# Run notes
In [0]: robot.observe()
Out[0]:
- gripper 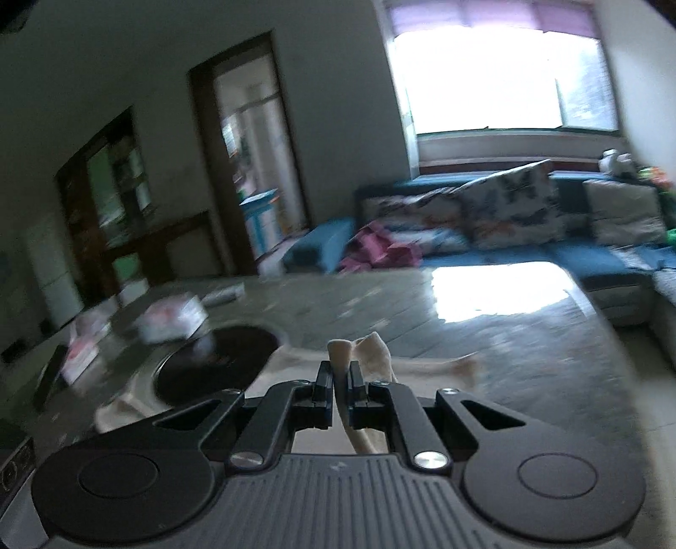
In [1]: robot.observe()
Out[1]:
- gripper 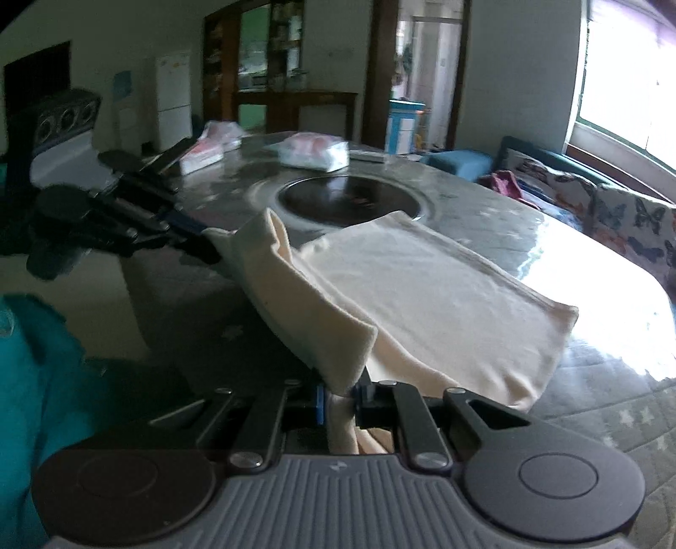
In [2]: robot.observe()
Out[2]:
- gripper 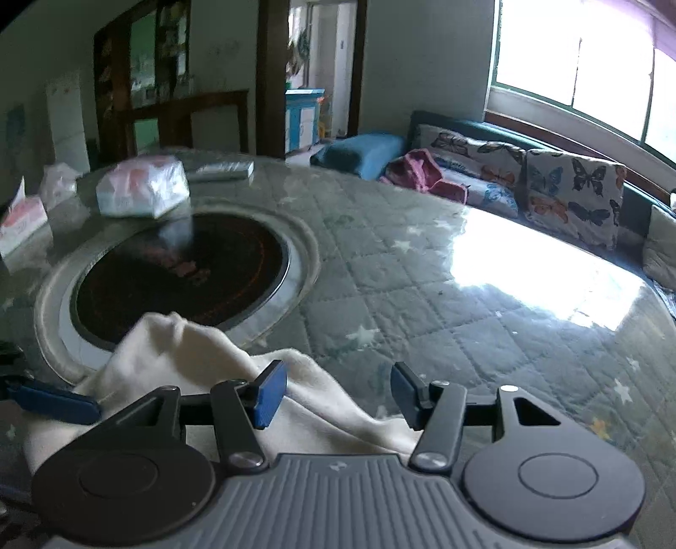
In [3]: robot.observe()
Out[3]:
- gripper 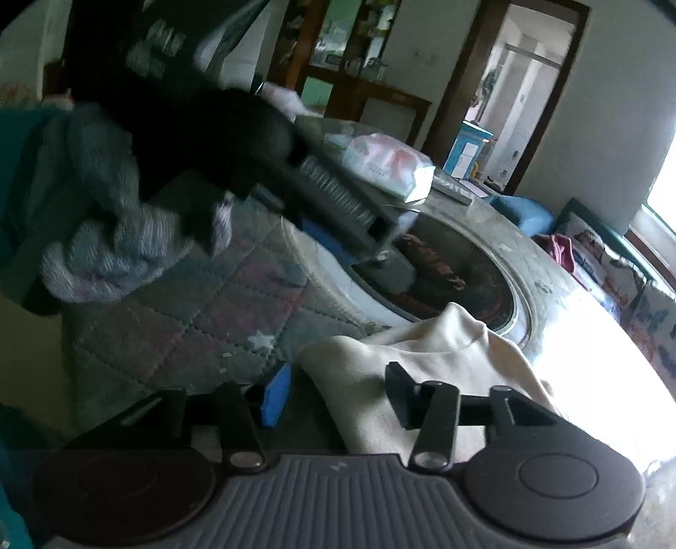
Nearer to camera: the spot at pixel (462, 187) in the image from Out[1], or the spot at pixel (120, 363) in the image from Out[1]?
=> spot at pixel (120, 363) in the image from Out[1]
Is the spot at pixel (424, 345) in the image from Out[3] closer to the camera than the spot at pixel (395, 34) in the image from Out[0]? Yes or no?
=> Yes
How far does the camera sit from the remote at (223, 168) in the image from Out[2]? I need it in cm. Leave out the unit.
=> 48
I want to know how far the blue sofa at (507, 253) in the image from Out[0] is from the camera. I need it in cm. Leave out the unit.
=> 146
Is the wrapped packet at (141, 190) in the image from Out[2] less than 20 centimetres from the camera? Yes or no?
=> No
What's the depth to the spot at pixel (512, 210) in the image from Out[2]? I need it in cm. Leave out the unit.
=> 128
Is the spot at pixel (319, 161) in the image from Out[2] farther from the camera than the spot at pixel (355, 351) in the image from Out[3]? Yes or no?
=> Yes
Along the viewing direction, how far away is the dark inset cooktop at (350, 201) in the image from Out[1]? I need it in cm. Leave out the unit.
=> 49
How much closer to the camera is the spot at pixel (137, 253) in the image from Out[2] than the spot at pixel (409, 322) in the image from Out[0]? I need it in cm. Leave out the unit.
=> 17
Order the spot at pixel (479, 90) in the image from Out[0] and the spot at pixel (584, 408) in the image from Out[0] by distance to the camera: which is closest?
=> spot at pixel (584, 408) in the image from Out[0]
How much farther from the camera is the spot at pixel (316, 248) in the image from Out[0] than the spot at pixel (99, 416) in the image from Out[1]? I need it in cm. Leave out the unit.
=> 128
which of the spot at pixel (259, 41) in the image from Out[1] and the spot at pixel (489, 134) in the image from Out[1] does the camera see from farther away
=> spot at pixel (259, 41) in the image from Out[1]
